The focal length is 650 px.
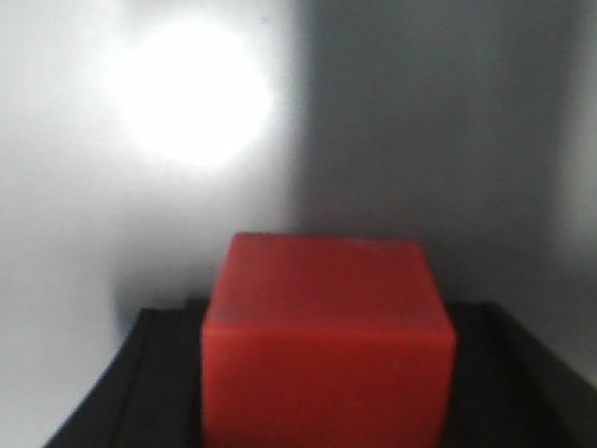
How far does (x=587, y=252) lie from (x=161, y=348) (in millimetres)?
78

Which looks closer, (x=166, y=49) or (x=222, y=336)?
(x=222, y=336)

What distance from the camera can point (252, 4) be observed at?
0.111m

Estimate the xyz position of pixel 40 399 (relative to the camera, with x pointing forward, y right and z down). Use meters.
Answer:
(0.142, -0.053, 0.036)

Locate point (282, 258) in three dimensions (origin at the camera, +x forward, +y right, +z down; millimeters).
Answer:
(111, -3, 6)

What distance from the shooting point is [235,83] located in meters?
0.116

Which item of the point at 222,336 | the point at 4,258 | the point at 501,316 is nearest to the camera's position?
the point at 222,336

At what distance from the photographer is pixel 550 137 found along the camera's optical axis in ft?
0.378

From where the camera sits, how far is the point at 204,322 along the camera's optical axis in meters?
0.092

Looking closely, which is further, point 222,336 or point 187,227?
point 187,227

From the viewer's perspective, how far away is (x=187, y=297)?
0.431ft

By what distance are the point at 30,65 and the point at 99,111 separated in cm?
1.4

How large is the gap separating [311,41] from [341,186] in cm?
2.7

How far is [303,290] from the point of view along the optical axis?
101 mm

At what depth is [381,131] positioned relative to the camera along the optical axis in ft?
0.384

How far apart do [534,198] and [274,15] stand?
57 millimetres

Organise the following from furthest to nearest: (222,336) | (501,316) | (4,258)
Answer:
(4,258)
(501,316)
(222,336)

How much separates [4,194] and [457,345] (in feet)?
0.285

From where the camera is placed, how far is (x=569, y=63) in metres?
0.110

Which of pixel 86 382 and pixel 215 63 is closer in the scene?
pixel 215 63

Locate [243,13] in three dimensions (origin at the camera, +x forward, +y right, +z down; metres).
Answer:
(0.111, -0.010, -0.036)

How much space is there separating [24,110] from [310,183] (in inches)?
2.11

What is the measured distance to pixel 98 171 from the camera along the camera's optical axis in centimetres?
12.4
